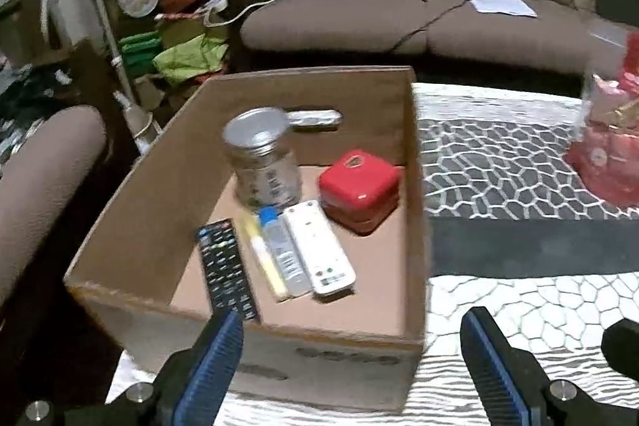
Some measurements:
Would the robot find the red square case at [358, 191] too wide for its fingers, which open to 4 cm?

Yes.

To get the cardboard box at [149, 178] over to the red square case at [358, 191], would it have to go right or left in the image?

Right.

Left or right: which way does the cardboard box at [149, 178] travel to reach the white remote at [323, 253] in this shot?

Right.

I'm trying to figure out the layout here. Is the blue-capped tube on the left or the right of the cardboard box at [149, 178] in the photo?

Right.

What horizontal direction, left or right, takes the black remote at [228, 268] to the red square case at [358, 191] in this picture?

Right.

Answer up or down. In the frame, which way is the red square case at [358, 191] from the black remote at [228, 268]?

Up.

